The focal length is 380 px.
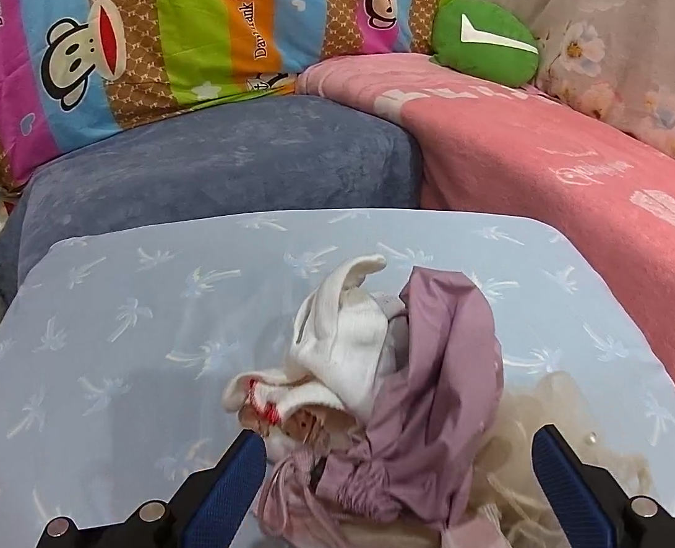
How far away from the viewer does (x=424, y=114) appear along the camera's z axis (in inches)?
25.53

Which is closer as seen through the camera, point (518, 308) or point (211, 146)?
point (518, 308)

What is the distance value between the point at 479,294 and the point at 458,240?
0.777 feet

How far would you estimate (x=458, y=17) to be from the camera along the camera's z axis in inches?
37.26

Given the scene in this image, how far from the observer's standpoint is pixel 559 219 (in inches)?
17.97

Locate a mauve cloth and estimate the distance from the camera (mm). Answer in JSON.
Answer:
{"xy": [442, 393], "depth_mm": 130}

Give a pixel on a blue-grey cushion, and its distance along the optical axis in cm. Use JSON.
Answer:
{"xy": [219, 164], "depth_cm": 55.0}

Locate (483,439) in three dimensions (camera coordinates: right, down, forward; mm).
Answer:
(58, 67, 136)

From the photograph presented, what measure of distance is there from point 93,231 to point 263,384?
396 mm

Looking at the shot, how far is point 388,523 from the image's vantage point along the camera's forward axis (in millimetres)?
132

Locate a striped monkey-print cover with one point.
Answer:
[145,16]

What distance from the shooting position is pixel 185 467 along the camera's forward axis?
7.74 inches

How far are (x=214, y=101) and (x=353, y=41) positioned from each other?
397mm

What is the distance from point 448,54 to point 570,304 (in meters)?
1.012

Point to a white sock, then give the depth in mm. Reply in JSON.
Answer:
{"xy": [343, 350], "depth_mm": 162}

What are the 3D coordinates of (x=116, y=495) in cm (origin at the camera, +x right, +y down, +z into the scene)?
(-14.5, 12.7, 17.8)

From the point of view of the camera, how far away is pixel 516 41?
3.098ft

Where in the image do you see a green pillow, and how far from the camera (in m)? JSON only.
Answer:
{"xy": [485, 44], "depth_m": 0.949}

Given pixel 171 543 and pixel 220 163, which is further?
pixel 220 163

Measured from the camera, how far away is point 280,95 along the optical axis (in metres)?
0.891

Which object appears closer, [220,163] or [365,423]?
[365,423]

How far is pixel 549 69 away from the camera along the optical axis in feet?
3.113

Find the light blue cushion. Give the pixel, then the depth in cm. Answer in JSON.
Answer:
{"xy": [101, 356], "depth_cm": 26.3}
